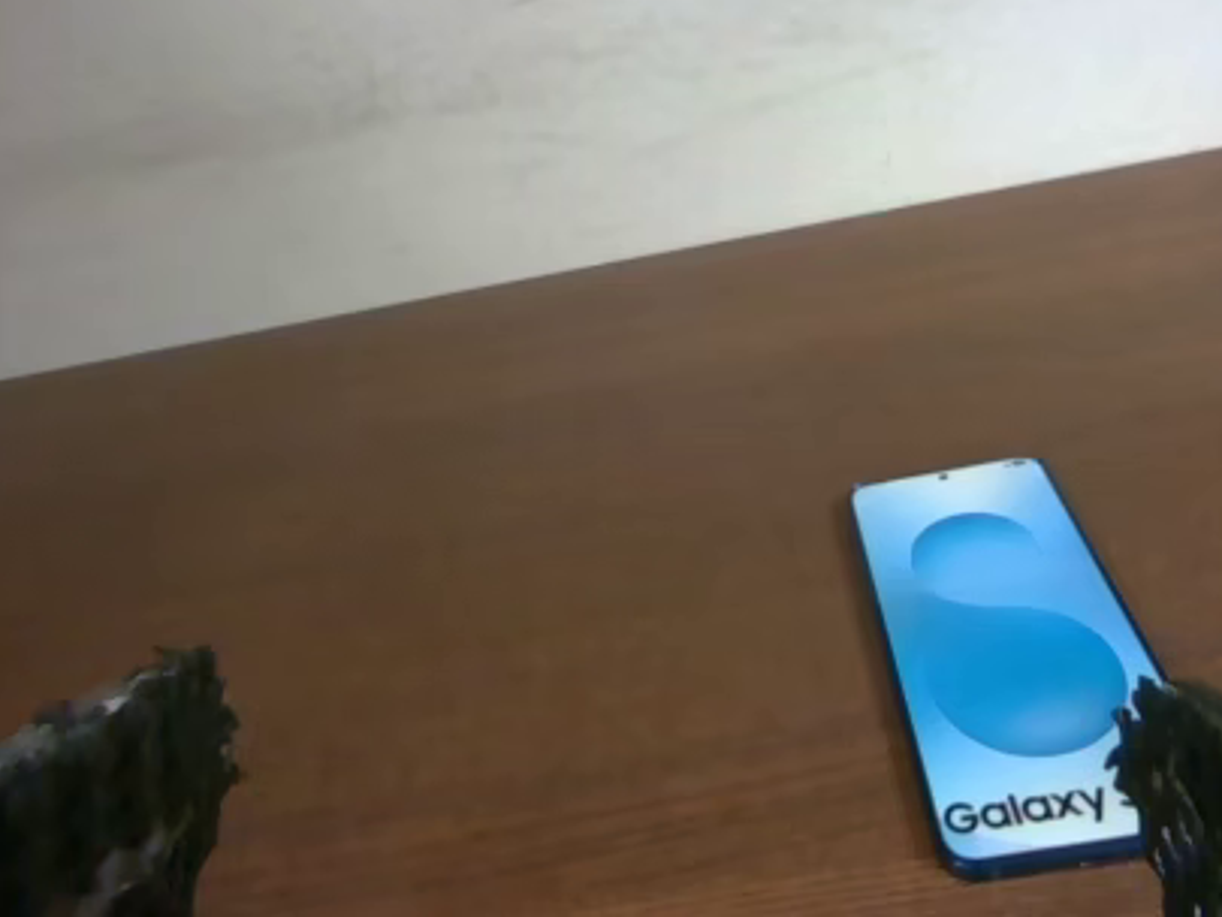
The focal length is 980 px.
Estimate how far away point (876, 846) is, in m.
0.26
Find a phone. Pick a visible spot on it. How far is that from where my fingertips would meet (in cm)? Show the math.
Where the fingertips would meet: pixel (686, 722), depth ≈ 9.5 cm
Phone: pixel (1018, 656), depth ≈ 29.8 cm
Ahead = object depth - fingertip depth = 29.8 - 9.5 = 20.3 cm
Right of the fingertips ≈ 9.9 cm
Down from the fingertips ≈ 5.2 cm
Straight-line distance = √(ahead² + right² + down²) = √(20.3² + 9.9² + 5.2²) = 23.2 cm
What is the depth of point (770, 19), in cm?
56.0
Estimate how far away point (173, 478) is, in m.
0.50
